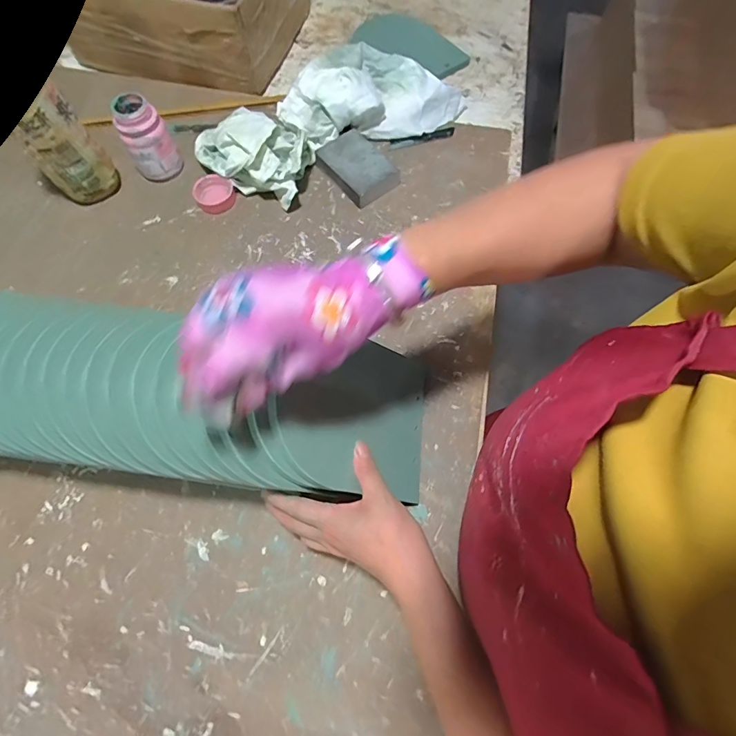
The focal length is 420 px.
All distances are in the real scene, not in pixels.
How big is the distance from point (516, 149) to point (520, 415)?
50.8cm

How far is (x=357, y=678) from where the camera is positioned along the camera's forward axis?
0.36 m

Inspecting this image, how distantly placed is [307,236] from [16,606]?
487 mm

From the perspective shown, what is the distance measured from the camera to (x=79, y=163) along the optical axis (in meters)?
0.50

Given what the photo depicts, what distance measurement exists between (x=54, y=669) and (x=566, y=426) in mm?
472

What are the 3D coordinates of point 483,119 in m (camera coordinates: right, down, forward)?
(0.181, -0.390, 0.653)

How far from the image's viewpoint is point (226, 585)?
39.2 centimetres

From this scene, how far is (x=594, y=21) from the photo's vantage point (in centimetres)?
177.6

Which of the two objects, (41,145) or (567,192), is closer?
(567,192)

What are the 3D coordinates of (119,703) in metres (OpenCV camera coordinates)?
(-0.214, 0.288, 0.358)

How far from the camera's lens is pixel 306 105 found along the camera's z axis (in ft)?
1.80

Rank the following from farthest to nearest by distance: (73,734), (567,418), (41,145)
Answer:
(41,145) → (73,734) → (567,418)

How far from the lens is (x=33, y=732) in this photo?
1.152 feet

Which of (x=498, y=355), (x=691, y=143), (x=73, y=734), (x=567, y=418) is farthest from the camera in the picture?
(x=498, y=355)

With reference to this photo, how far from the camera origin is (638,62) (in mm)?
1425

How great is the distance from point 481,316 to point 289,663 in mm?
401

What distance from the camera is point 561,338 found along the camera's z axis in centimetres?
142.1

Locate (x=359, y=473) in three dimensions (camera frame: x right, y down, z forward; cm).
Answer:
(-0.7, 9.0, 35.4)

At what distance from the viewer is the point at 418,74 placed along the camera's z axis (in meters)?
0.60

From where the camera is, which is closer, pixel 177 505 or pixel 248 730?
pixel 248 730

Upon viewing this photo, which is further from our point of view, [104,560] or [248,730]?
[104,560]

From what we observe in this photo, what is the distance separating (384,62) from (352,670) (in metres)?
0.74

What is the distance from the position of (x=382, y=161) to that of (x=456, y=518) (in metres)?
0.45
